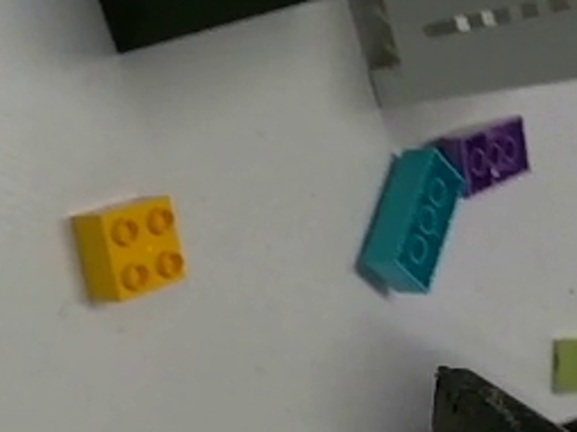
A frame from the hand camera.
If you extend the line from the orange square lego located at (130,246) through the purple lego located at (491,153) beyond the purple lego located at (491,153), does it keep heading left or right horizontally?
right
Cropping in from just one edge, from which edge, bottom or top, would the purple lego located at (491,153) survive longer than the orange square lego located at (130,246)?
bottom
If this photo were rotated a quarter turn anticlockwise, which part would the orange square lego located at (130,246) end up in, bottom or top?
bottom
Where should a robot be, right or left of the teal lego located at (414,217), to pull it away from the side edge of the picture it's nearest?
left
